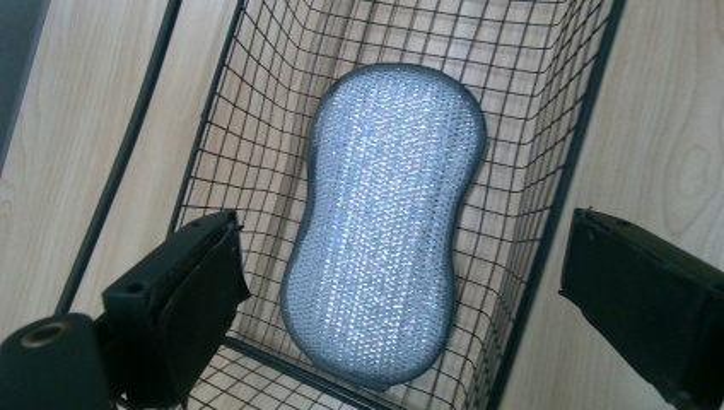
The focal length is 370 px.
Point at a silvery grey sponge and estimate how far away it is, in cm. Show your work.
Position in the image: (385, 224)
Opposite edges: (352, 381), (411, 66)
Apparent size = √((411 − 352)² + (381 − 66)²) = 320 px
Physical size ≈ 17.1 cm
Distance from the camera = focal length × physical size / apparent size = 370 × 17.1 / 320 = 19.8 cm
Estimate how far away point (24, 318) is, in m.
0.294
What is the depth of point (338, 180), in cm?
20.2
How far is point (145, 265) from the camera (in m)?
0.067
